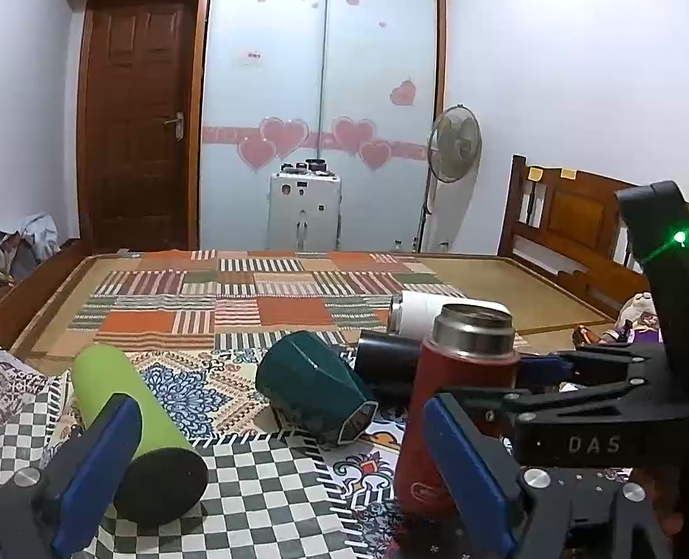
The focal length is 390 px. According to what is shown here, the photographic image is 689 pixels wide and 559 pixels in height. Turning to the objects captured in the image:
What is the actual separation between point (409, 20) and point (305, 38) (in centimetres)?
72.4

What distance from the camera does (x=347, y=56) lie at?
6.740 feet

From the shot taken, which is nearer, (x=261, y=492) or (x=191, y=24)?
(x=261, y=492)

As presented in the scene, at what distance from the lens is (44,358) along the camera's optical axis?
0.600m

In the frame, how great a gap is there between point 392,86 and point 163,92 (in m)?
1.557

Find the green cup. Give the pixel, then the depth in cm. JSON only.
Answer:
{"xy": [154, 421], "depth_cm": 20.9}

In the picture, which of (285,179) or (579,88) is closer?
(579,88)

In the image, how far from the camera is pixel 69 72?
1.936 metres

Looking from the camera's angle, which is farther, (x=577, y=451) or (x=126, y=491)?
(x=126, y=491)

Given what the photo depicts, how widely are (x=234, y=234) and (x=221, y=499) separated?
211.8 cm

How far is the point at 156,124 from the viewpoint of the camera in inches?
91.19

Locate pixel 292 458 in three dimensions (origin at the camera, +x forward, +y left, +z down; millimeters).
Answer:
(274, 37, 139)

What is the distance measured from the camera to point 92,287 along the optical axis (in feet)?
3.127

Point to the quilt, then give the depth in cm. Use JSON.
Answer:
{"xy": [233, 547], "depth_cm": 18.6}

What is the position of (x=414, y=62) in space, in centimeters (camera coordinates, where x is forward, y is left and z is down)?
(218.2, -50.1, -139.4)

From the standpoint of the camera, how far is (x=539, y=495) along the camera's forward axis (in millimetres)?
68

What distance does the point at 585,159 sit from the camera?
52.86 inches

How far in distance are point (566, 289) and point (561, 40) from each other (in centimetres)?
113.4

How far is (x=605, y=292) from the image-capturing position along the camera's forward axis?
127.3cm
